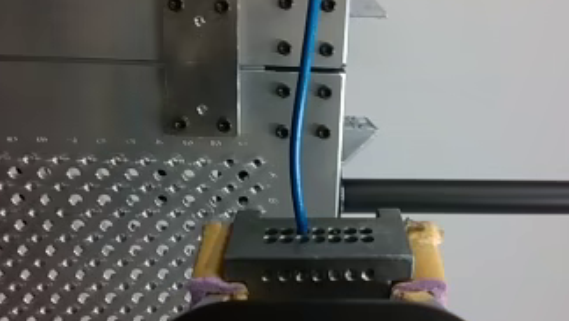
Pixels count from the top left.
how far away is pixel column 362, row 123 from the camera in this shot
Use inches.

16.7 inches

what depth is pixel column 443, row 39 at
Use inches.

16.1 inches

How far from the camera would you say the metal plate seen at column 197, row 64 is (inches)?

14.6 inches

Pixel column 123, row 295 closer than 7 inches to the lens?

No

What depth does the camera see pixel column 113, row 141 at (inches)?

15.3 inches

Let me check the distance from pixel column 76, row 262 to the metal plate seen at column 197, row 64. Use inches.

7.0 inches

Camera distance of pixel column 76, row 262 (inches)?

16.2 inches

